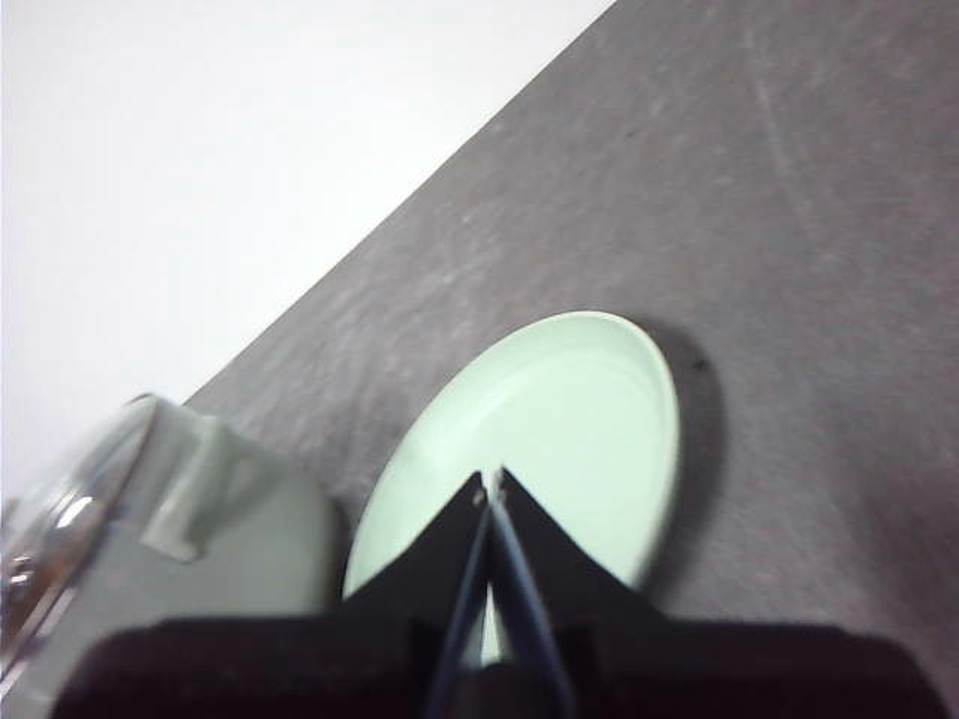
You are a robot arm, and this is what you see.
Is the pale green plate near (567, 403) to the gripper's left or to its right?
right
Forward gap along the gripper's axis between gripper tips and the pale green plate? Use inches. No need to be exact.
approximately 8 inches
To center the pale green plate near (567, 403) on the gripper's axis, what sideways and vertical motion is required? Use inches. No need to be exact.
right by 2 inches, down by 3 inches
